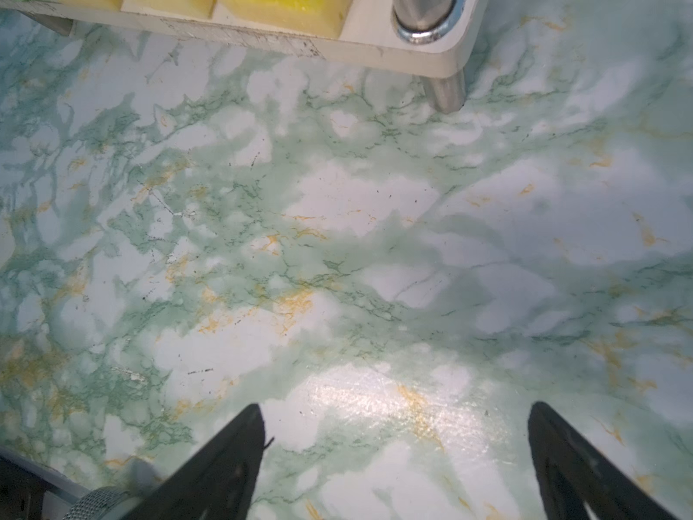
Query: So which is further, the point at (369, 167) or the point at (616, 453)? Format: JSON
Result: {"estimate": "point at (369, 167)"}
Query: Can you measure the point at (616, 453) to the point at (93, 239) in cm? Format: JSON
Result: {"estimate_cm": 45}
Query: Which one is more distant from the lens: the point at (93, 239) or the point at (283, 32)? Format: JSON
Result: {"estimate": "point at (93, 239)"}
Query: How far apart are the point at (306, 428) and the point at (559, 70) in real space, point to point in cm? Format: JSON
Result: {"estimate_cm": 26}
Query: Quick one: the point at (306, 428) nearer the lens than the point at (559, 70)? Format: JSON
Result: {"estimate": false}
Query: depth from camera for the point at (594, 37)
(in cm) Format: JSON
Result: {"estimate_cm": 14}
